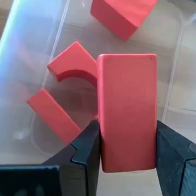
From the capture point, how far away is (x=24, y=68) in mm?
152

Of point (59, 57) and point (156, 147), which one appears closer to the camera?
point (156, 147)

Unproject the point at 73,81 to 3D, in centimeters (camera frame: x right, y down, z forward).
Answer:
(-2.1, -1.5, 15.8)

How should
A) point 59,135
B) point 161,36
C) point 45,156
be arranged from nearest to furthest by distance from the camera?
point 59,135 → point 45,156 → point 161,36

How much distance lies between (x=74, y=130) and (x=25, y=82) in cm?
6.3

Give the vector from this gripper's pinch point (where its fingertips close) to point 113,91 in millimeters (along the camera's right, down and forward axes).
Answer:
(-9, -23, -20)

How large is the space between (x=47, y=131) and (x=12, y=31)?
0.089 metres

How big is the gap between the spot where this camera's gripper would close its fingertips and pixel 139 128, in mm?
20

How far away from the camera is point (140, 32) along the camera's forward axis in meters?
0.174

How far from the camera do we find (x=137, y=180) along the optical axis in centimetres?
16.3

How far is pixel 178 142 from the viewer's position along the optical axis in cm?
7.4

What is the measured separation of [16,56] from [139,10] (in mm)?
108

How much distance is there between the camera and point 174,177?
2.64 inches

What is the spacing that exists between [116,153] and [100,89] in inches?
1.32

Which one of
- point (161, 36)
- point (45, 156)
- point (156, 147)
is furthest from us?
point (161, 36)

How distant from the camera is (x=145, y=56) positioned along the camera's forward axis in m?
0.087

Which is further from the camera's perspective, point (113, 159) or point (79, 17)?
point (79, 17)

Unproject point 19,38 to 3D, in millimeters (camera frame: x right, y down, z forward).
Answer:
(-66, -50, 153)

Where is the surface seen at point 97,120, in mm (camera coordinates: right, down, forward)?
(0, 14, 109)

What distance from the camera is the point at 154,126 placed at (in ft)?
0.294

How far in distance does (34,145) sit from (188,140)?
120 mm

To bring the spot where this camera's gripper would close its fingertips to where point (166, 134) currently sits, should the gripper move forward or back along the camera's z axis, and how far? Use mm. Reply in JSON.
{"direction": "back", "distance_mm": 26}

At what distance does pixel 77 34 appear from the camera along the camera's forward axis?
16.2cm

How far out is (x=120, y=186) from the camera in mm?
160

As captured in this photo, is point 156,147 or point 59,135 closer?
point 156,147

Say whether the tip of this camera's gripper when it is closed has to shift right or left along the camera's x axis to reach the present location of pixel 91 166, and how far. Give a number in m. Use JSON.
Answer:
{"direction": "left", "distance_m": 0.020}

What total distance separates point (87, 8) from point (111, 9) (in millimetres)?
37
